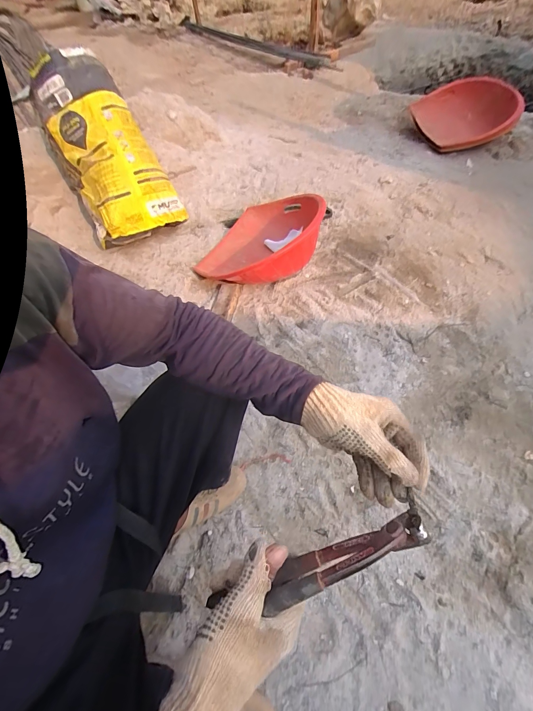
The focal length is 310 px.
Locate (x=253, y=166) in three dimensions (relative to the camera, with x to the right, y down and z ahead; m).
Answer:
(-0.070, -0.992, 1.645)

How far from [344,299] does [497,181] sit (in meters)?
1.163

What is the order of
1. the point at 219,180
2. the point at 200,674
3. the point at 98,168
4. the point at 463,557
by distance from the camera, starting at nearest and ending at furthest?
1. the point at 200,674
2. the point at 463,557
3. the point at 98,168
4. the point at 219,180

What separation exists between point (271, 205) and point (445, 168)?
914mm

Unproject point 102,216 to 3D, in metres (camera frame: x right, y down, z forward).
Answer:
(-0.620, -0.528, 1.185)

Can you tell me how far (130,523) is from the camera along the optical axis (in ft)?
1.414

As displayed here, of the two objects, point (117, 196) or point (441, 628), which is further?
point (117, 196)

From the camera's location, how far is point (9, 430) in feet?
0.783

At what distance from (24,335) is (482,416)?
0.910m

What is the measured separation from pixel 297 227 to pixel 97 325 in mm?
967

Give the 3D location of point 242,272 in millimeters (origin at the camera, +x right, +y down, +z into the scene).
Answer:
(-74, -250, 943)

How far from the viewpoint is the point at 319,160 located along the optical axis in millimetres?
1644

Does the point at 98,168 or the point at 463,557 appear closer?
the point at 463,557

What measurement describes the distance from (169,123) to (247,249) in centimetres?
97.7

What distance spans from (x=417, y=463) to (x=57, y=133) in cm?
159.7

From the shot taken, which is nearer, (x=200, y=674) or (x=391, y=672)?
(x=200, y=674)

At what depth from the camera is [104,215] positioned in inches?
46.45

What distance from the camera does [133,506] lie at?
1.449 feet

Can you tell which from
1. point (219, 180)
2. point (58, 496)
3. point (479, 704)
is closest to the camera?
point (58, 496)

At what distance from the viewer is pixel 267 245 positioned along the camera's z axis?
1172mm

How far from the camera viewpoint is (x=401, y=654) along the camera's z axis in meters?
0.526

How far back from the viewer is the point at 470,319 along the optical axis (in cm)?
93.3

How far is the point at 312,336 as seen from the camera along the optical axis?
0.932 meters
